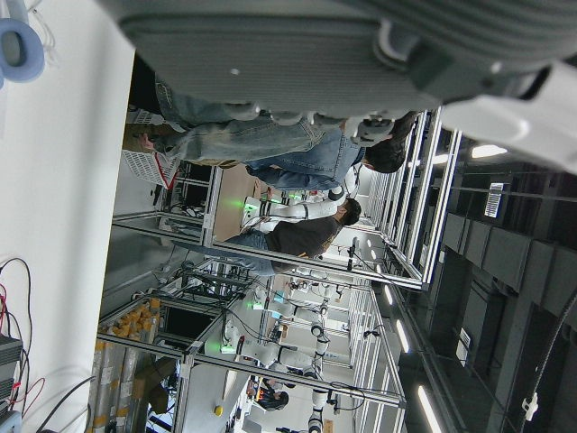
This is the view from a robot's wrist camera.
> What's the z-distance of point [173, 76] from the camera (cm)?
11.2 cm
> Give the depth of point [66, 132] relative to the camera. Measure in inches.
36.2 in
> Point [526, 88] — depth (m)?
0.093 m
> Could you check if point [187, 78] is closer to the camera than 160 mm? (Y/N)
Y
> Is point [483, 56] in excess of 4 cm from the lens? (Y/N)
Y
